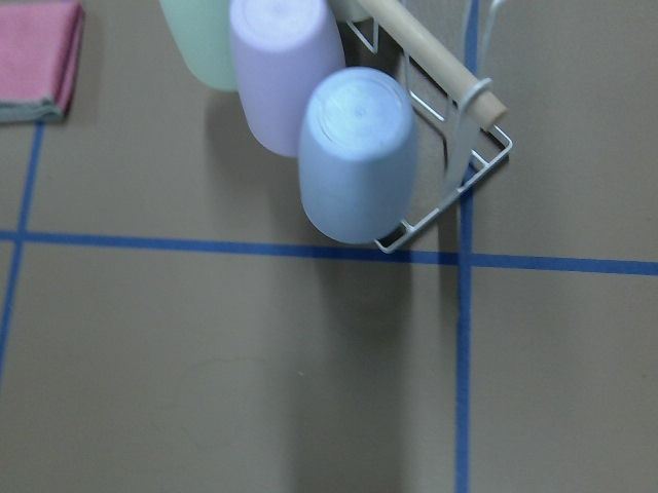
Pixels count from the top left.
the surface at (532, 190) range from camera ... 378 millimeters
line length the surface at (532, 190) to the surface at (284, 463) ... 292 millimeters
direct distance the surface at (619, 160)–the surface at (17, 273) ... 526 millimeters
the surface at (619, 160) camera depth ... 372 millimeters
